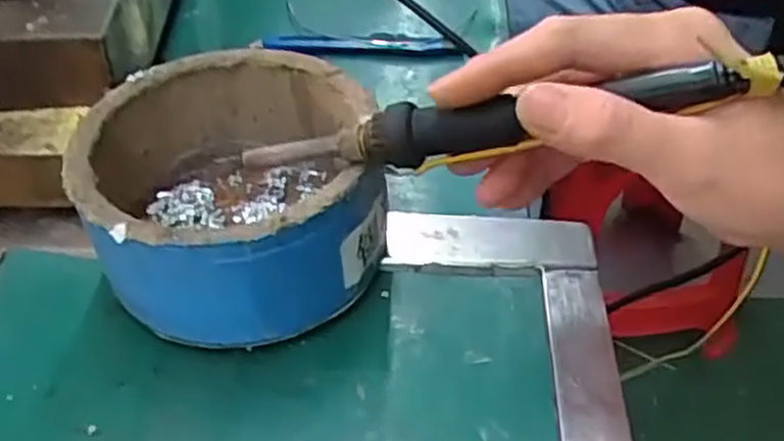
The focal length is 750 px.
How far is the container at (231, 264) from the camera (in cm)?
31.7
